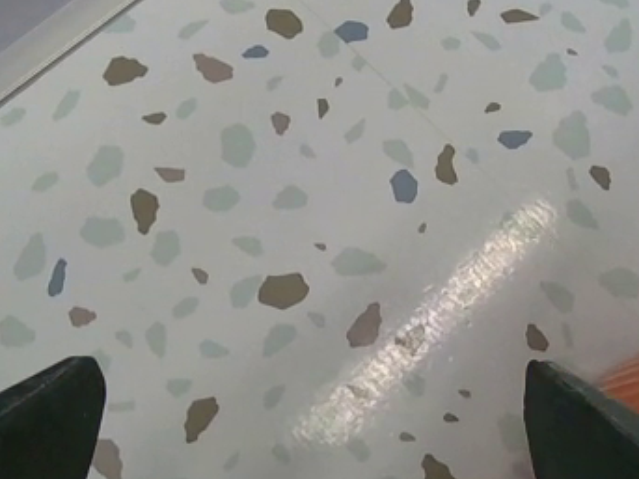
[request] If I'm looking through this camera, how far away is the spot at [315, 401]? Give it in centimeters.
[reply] 29.6
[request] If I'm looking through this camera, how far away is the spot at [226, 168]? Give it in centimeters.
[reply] 32.6
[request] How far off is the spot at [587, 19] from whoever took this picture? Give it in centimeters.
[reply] 35.0
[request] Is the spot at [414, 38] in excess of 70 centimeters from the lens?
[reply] no
